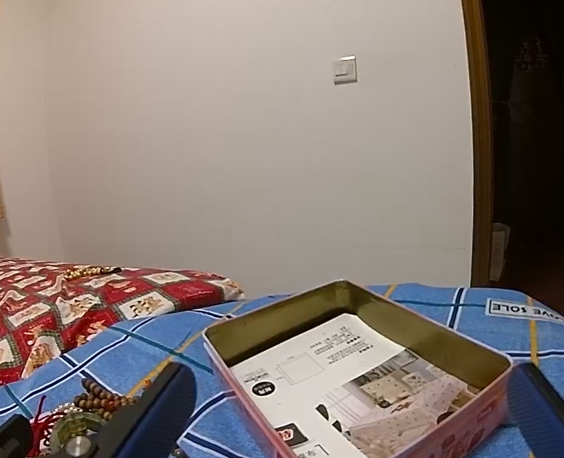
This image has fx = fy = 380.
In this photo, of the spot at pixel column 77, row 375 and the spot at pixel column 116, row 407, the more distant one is the spot at pixel column 77, row 375.
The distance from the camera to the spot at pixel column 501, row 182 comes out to 7.9 feet.
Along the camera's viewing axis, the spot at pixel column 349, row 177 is 4.4 feet out.
